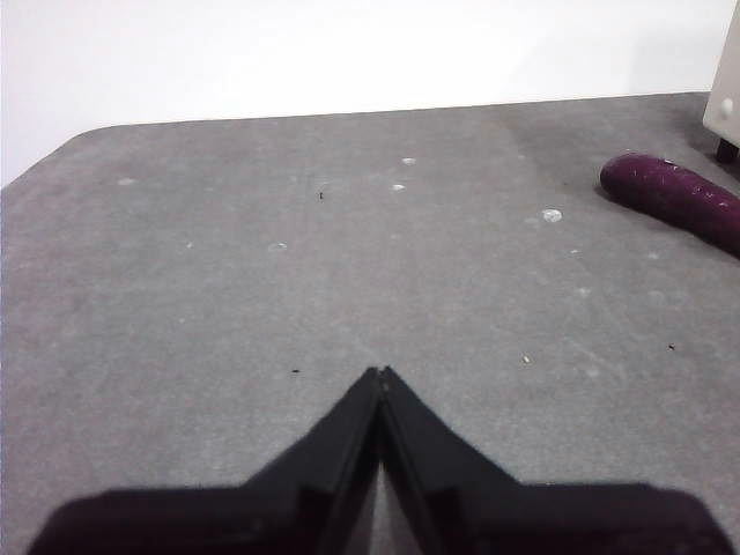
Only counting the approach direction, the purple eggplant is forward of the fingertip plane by thirty-two centimetres.
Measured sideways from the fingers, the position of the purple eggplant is twenty-two centimetres to the right.
